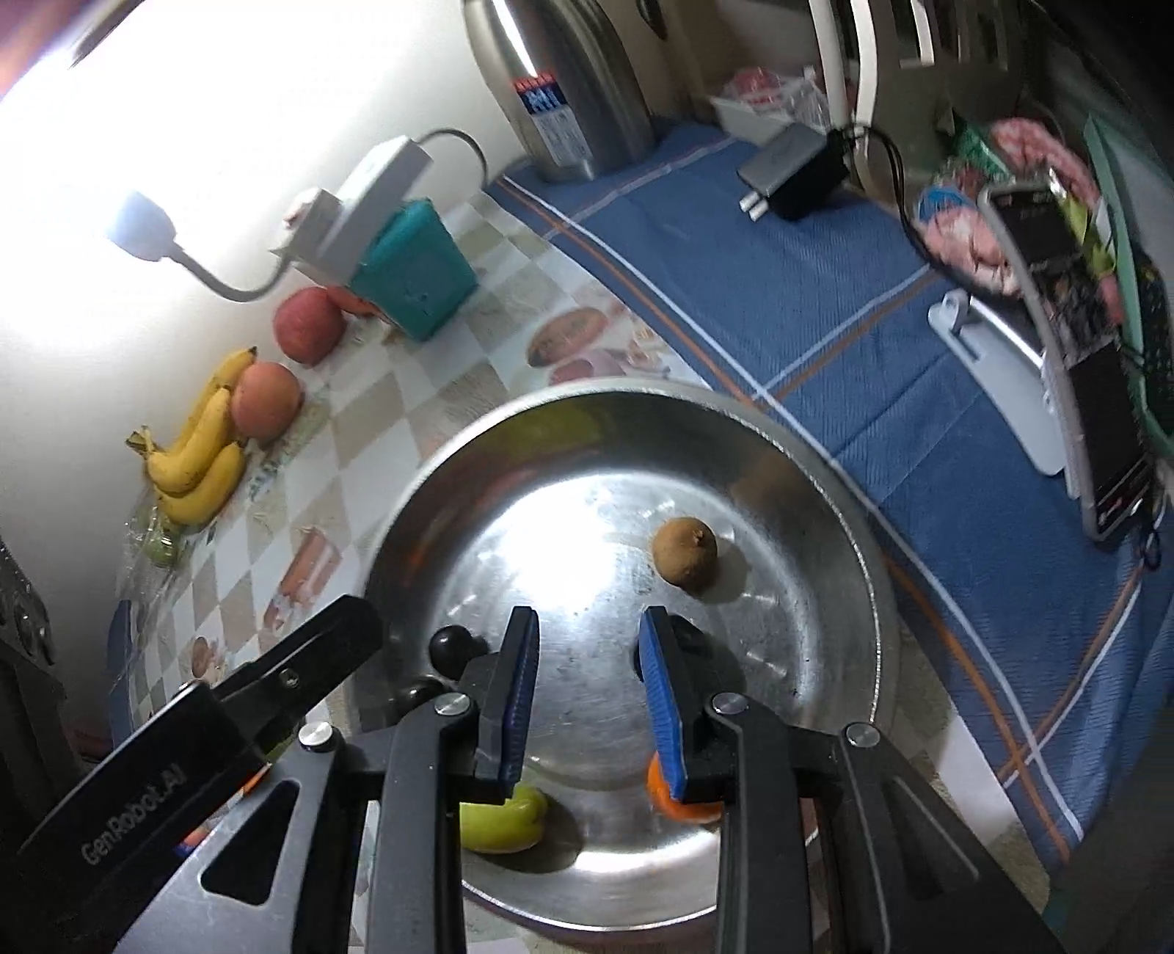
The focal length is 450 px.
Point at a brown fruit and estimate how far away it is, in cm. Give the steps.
Location: (683, 552)
Edges: (684, 516), (684, 591)
Span in pixels = 591 - 516 = 75 px
Physical span ≈ 2.9 cm
Depth = focal length * physical span / span in pixels = 450 * 2.9 / 75 = 17.4 cm
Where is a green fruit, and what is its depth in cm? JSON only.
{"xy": [507, 823], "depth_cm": 13.9}
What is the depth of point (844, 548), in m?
0.136
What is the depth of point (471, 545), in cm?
22.3
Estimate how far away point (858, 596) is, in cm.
13.0
